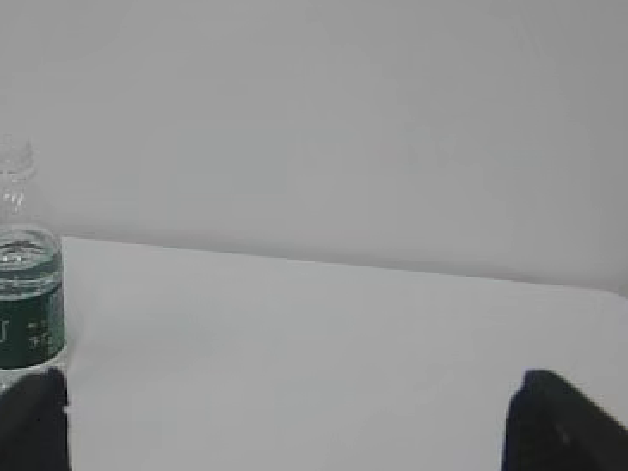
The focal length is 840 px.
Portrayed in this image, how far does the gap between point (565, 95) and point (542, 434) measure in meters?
0.640

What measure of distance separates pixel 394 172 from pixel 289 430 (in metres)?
0.273

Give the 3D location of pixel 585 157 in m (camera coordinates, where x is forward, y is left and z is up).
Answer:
(0.731, -0.232, 0.067)

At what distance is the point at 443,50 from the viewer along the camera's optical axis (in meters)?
0.687

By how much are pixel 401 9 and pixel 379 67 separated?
51 millimetres

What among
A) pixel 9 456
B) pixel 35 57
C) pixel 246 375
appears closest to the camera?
pixel 9 456

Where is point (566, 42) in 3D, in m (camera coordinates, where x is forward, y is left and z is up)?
(0.681, -0.202, 0.155)

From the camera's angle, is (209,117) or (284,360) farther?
(209,117)

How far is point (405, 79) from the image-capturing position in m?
0.701

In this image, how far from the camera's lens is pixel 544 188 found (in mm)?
748

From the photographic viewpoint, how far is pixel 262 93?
2.330 ft

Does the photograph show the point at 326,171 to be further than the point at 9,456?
Yes

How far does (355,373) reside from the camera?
2.056ft

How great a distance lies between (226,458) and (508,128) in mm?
368

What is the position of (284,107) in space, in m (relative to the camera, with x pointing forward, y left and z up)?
(0.716, 0.025, 0.109)

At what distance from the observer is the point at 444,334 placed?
68.6cm

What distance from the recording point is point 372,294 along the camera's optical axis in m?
0.729

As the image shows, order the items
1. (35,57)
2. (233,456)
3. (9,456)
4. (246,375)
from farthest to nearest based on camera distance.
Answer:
(35,57)
(246,375)
(233,456)
(9,456)

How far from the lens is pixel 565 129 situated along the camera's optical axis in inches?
28.30

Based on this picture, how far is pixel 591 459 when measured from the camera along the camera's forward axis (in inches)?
3.64

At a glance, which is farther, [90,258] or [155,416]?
[90,258]

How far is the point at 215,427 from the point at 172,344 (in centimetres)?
9.8

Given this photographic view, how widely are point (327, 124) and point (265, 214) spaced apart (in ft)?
0.345
